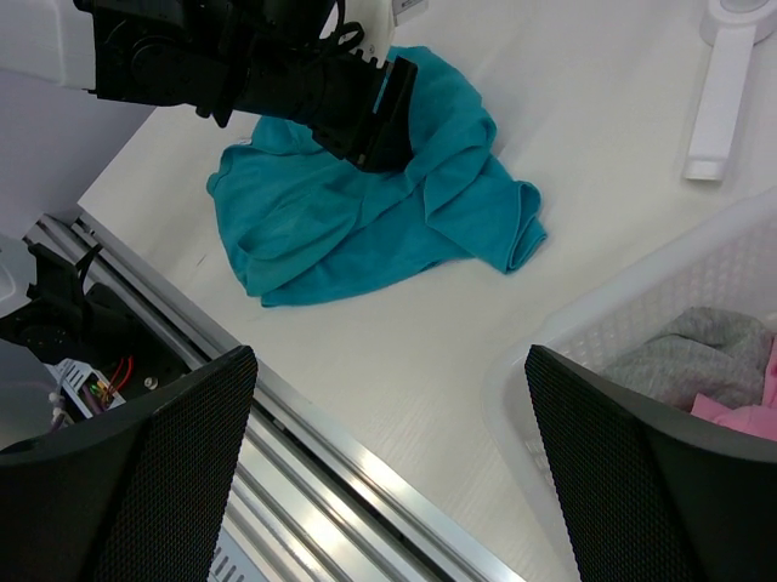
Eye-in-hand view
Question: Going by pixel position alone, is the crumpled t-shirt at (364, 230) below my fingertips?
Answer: No.

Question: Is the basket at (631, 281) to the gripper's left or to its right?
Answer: Horizontally, the basket at (631, 281) is offset from the gripper to the right.

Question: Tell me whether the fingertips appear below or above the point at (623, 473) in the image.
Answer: The fingertips appear above the point at (623, 473) in the image.

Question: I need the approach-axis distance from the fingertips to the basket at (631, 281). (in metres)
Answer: Looking down the gripper's axis, the fingertips are behind the basket at (631, 281) by 0.11 metres.

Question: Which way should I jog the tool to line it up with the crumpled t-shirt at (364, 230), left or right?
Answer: Relative to the end effector, the crumpled t-shirt at (364, 230) falls on the left.

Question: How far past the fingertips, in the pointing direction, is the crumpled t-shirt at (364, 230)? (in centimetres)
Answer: The crumpled t-shirt at (364, 230) lies ahead of the gripper tips, along the gripper axis, by 28 centimetres.

